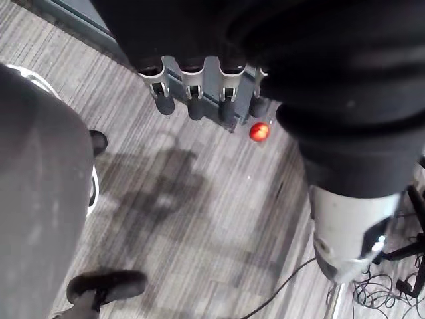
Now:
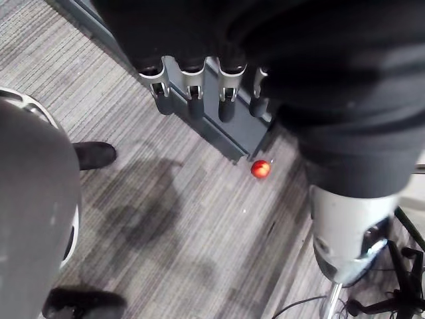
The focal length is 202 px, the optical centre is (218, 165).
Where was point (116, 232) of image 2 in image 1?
[124, 215]
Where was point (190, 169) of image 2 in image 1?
[185, 143]
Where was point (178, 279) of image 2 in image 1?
[193, 250]
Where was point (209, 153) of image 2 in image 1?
[202, 125]
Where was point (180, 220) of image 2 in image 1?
[185, 196]
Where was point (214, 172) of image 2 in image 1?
[210, 143]
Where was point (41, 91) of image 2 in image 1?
hidden
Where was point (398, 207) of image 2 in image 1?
hidden
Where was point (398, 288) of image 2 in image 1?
[421, 231]
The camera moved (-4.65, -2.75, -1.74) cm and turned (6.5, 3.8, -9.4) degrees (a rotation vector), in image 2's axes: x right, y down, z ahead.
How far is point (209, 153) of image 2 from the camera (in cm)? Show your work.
Same point in image 1: (202, 125)
Lens distortion: small
Corrected for the turn = (202, 125) rotated by (-6.5, -3.8, 9.4) degrees = (194, 145)
Parallax in x = 194 - 209 = -15 px
Pixels from centre = 194 - 218 = -24 px
Depth = (focal length * move right - pixels from centre * move ahead) / parallax = (202 * (-4.65) - (-24) * (-1.74)) / (-15) = (-939.3 - 41.76) / (-15) = -981.06 / (-15) = 65.4 cm
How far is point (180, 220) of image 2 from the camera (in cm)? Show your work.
Same point in image 1: (185, 196)
Lens distortion: small
Corrected for the turn = (185, 196) rotated by (-6.5, -3.8, 9.4) degrees = (163, 213)
Parallax in x = 163 - 180 = -17 px
Pixels from centre = 163 - 218 = -55 px
Depth = (focal length * move right - pixels from centre * move ahead) / parallax = (202 * (-4.65) - (-55) * (-1.74)) / (-17) = (-939.3 - 95.7) / (-17) = -1035 / (-17) = 60.9 cm
